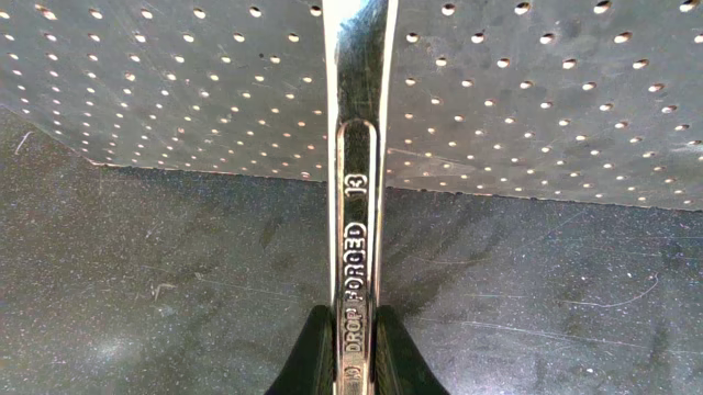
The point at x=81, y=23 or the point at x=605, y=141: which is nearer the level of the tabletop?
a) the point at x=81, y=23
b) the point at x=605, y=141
b)
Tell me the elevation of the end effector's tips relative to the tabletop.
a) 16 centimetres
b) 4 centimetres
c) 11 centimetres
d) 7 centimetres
a)
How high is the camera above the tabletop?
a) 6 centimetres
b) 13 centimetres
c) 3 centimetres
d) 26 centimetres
d)
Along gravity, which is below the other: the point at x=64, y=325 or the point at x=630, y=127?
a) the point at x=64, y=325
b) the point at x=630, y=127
a)
